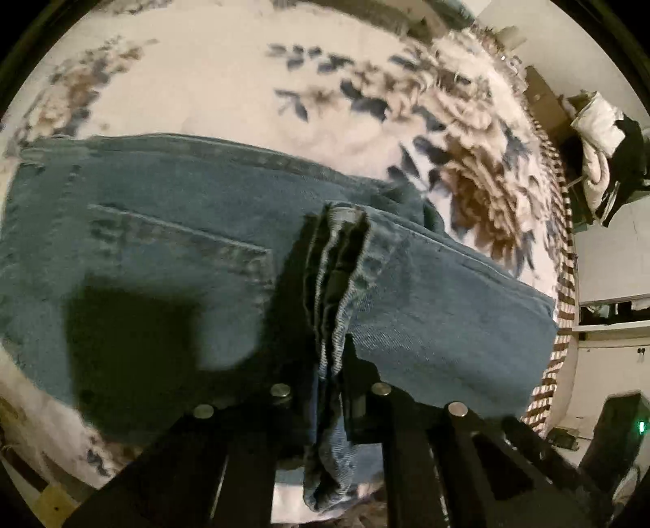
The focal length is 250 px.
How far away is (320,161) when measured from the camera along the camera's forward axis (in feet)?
0.544

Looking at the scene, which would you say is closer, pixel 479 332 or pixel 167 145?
pixel 167 145

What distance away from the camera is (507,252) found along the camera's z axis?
0.748ft

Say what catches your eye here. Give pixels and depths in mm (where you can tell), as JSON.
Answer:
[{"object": "floral blanket", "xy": [228, 94], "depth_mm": 149}, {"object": "white garment", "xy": [597, 134]}]

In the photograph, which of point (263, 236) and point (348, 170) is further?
point (348, 170)

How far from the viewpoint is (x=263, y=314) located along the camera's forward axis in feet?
0.404

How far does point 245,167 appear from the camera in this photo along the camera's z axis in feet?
0.409

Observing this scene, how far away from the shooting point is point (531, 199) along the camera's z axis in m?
0.275

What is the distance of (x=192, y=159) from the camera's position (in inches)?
4.60

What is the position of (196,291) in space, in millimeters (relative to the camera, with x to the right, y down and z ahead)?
(-67, 8, 116)

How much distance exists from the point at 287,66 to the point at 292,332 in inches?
9.15

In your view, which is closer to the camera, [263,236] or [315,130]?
[263,236]

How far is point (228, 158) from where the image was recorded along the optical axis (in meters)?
0.122

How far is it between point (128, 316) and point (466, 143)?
1.170 feet

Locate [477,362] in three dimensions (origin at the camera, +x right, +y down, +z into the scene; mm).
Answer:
(121, 69, 161)

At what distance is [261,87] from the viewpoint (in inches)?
6.27

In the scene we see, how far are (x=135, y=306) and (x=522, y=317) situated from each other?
0.978ft

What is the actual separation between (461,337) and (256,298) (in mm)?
140
